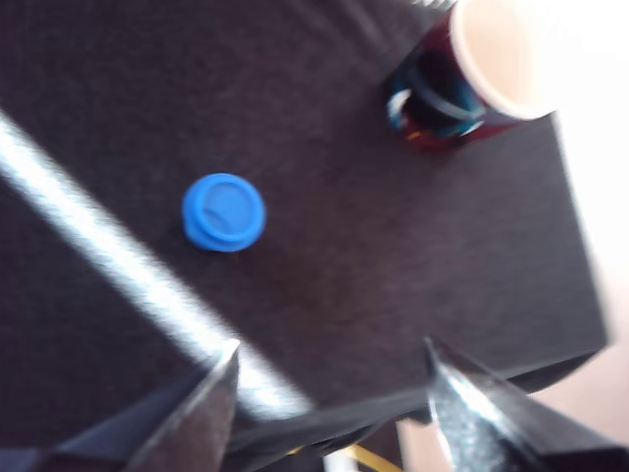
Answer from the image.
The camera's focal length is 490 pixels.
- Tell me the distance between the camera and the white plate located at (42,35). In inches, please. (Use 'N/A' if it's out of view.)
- N/A
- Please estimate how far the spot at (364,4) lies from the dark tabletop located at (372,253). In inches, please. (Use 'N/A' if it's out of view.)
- Estimated: 6.8 in.
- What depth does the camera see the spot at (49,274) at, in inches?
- 8.7 in or so.
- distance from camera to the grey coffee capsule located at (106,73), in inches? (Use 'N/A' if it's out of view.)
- N/A
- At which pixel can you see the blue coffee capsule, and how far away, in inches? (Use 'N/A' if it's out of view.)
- (223,210), 9.5 in
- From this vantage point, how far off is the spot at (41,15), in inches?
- Its depth is about 9.5 in.
